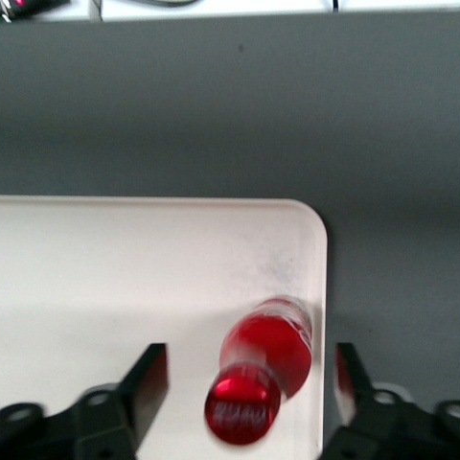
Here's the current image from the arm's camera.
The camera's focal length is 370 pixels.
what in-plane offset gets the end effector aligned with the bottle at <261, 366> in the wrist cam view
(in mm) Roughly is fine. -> 6 millimeters right, 11 millimeters down
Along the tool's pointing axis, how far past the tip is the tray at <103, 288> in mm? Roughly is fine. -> 172 millimeters
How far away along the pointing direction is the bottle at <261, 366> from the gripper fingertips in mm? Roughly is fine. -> 14 millimeters
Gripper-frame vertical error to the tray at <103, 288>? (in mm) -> 21 millimeters down
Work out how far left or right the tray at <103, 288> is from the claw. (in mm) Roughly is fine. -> 140 millimeters left
